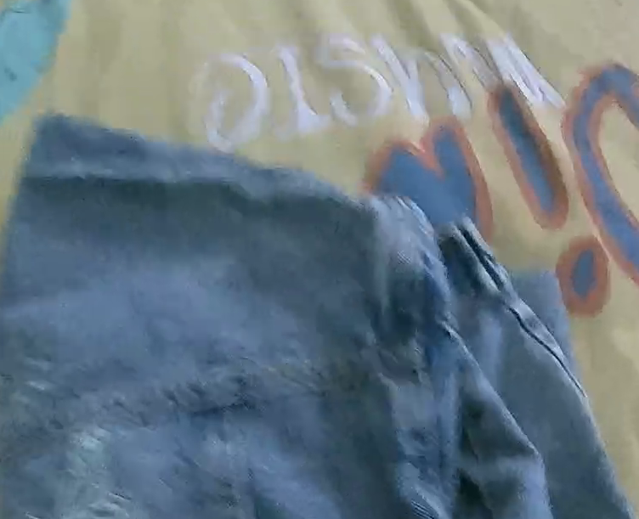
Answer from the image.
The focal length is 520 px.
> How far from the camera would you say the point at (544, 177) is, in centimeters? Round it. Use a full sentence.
The point at (544, 177) lies at roughly 30 cm from the camera.
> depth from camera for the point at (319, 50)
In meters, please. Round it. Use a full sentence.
Looking through the camera, the point at (319, 50) is about 0.38 m away.
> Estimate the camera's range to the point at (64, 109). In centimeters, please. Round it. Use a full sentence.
In this image, the depth of the point at (64, 109) is roughly 36 cm.
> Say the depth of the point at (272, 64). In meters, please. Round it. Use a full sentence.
From the lens, the point at (272, 64) is about 0.37 m away.
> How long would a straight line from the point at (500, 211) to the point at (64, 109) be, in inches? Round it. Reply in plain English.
Straight-line distance, the point at (500, 211) to the point at (64, 109): 13 in.
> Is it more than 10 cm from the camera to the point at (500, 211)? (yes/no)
yes
